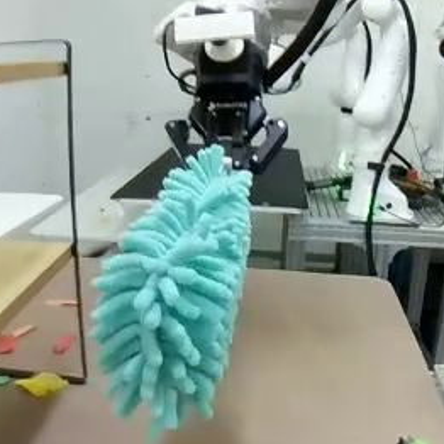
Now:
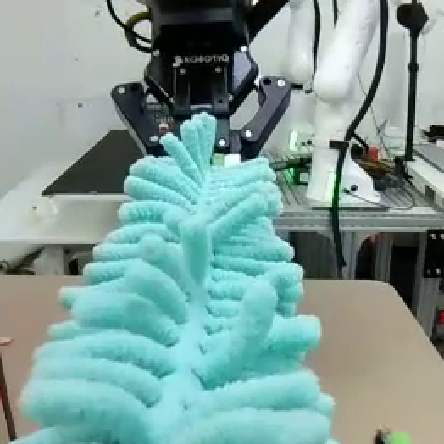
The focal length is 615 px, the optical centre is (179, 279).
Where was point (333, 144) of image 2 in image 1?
[370, 166]
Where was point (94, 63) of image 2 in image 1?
[161, 82]
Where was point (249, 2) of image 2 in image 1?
[266, 64]
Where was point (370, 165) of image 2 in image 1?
[409, 186]
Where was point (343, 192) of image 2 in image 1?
[378, 208]
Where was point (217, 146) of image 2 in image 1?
[233, 165]
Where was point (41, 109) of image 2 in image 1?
[111, 120]
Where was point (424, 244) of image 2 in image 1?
out of view
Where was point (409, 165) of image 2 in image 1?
out of view
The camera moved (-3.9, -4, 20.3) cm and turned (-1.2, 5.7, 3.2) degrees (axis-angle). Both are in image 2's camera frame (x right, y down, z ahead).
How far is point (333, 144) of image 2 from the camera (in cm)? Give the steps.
Same point in image 1: (370, 166)
Lens distortion: too large to triangulate
Depth ≈ 164.2 cm
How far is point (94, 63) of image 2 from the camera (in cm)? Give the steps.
Same point in image 1: (161, 82)
Lens distortion: too large to triangulate
Depth ≈ 312.7 cm
